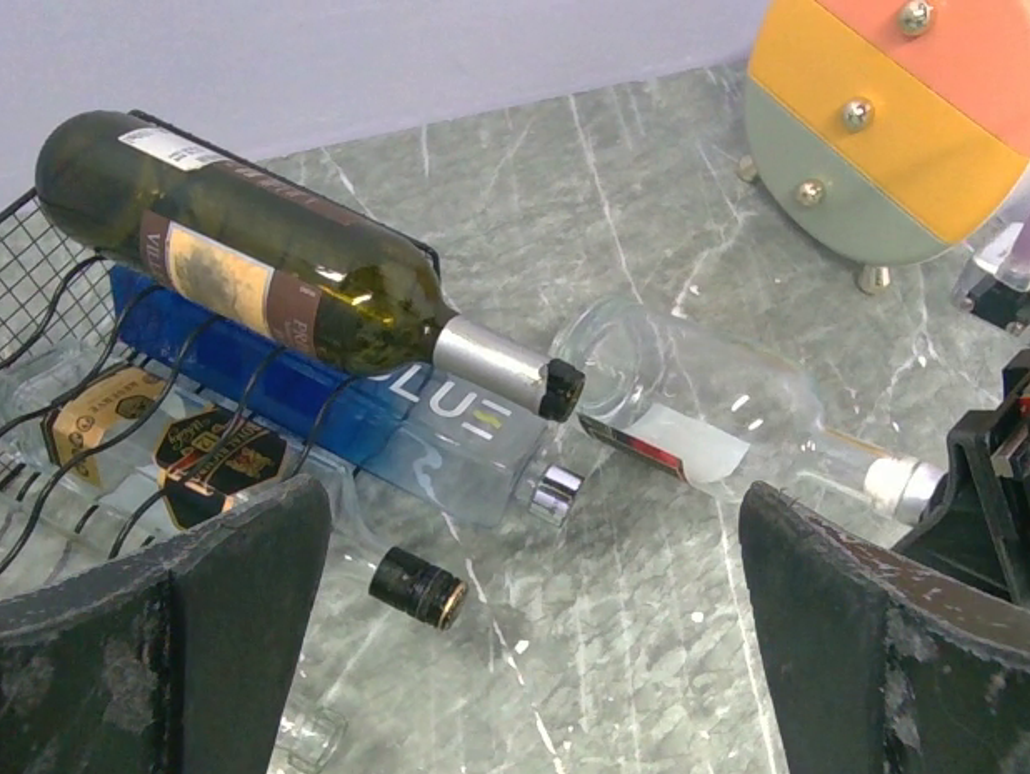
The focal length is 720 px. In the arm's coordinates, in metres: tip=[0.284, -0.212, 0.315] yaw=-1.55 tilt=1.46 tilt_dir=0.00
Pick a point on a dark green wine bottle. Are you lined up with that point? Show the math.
Dark green wine bottle: at (270, 254)
Going straight down, the gripper lands at: (465, 726)
Error right in the picture ≈ -0.111 m
Error up in the picture ≈ 0.172 m
Picture right, in the arm's axes = (cos(yaw), sin(yaw)) = (cos(-1.55), sin(-1.55)) = (0.021, -1.000)
Picture up, in the arm's axes = (-sin(yaw), cos(yaw)) = (1.000, 0.021)
Move = error right × picture right + error up × picture up = -0.111 × (0.021, -1.000) + 0.172 × (1.000, 0.021) = (0.170, 0.115) m
Target = tip + move = (0.284, -0.212) + (0.170, 0.115) = (0.454, -0.097) m
Distance to move = √(0.170² + 0.115²) = 0.205 m
Lined up (within 0.02 m)? 0.205 ≥ 0.02, so no
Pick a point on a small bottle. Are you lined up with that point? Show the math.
Small bottle: at (694, 401)
Going straight down, the gripper lands at: (465, 726)
Error right in the picture ≈ 0.151 m
Error up in the picture ≈ 0.226 m
Picture right, in the arm's axes = (cos(yaw), sin(yaw)) = (cos(-1.55), sin(-1.55)) = (0.021, -1.000)
Picture up, in the arm's axes = (-sin(yaw), cos(yaw)) = (1.000, 0.021)
Move = error right × picture right + error up × picture up = 0.151 × (0.021, -1.000) + 0.226 × (1.000, 0.021) = (0.229, -0.146) m
Target = tip + move = (0.284, -0.212) + (0.229, -0.146) = (0.513, -0.358) m
Distance to move = √(0.229² + (-0.146)²) = 0.272 m
Lined up (within 0.02 m)? 0.272 ≥ 0.02, so no
